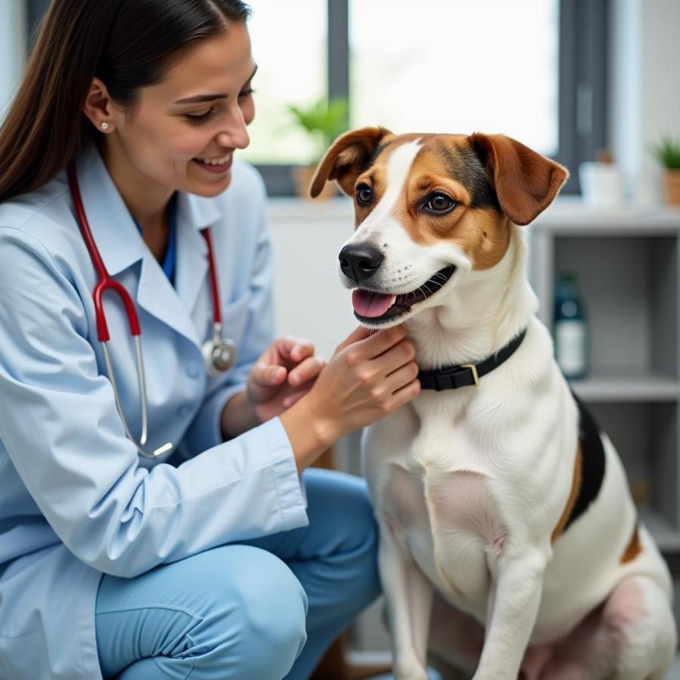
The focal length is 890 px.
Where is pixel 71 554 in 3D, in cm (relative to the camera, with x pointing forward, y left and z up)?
(134, 41, -32)

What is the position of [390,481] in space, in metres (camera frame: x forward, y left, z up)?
(1.36, -0.08, -0.22)

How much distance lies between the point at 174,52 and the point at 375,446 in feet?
2.16

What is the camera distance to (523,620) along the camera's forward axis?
4.27 ft

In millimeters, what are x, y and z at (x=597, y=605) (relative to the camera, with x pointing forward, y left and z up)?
(1502, -435, -449)

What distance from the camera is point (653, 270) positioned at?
255cm

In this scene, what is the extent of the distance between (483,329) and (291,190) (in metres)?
1.61

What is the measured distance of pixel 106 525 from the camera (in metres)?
1.23

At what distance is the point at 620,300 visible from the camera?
2631mm

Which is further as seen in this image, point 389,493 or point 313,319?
point 313,319

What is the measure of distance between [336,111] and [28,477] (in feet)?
5.46

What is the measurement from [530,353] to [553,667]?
2.00 ft

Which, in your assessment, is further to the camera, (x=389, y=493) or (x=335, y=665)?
(x=335, y=665)

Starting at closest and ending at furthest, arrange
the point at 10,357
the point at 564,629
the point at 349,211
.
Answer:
the point at 10,357, the point at 564,629, the point at 349,211

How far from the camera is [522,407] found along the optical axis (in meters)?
1.28

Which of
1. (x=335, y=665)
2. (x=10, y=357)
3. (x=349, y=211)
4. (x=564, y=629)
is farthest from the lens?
(x=349, y=211)

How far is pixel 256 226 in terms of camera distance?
5.55ft

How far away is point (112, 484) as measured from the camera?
125cm

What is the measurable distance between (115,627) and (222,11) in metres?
0.91

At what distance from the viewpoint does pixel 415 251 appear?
119 cm

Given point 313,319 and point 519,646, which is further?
point 313,319

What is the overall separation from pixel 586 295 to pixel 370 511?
131cm

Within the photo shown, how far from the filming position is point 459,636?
158cm
